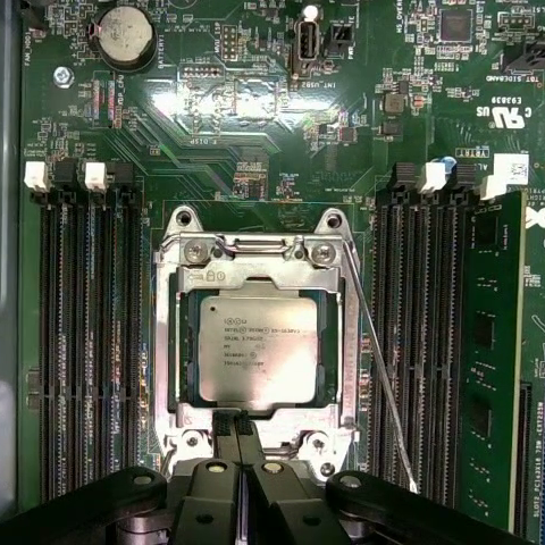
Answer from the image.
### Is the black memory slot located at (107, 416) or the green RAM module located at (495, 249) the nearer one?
The green RAM module.

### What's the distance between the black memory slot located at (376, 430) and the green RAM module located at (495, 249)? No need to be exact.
8cm.

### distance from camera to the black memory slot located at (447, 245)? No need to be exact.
17cm.

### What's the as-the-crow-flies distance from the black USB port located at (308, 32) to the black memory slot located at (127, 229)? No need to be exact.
10cm.

